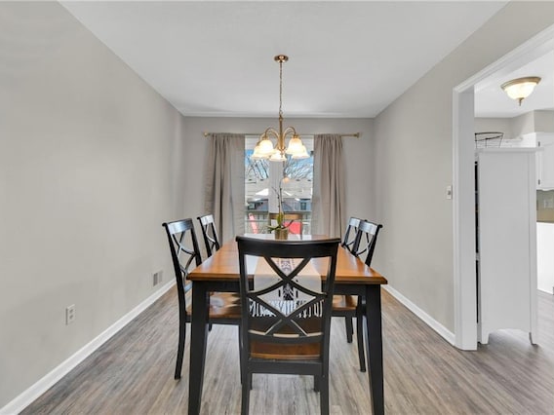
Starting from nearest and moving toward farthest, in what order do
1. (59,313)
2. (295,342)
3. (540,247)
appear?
(295,342) → (59,313) → (540,247)

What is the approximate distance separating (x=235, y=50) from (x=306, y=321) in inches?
87.2

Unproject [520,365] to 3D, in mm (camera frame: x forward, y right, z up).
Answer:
(2205, 1747, -1138)

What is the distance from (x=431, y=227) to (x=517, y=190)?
2.39ft

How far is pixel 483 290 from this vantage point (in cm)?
251

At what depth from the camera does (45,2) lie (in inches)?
74.8

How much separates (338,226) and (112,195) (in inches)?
118

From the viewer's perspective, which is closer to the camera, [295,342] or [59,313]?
[295,342]

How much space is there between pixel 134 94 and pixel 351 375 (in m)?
3.12

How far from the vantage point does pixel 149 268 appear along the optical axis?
3.46 m

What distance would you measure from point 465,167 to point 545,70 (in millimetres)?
1579

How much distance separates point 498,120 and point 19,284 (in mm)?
5870

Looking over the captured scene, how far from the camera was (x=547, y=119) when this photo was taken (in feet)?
14.0

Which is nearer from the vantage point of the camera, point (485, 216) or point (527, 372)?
point (527, 372)

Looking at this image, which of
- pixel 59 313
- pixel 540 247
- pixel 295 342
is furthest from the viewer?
pixel 540 247

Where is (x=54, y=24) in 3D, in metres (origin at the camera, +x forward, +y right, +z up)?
(1.97, -1.42, 1.16)

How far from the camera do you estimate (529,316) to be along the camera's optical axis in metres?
2.51

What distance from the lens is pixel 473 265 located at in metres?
2.46

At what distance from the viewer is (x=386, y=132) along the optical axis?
415cm

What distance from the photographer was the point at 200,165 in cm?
462

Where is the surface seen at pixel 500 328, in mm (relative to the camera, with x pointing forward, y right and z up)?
(2499, 1821, -988)

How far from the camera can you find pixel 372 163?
466cm

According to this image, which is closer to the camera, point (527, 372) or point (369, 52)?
point (527, 372)
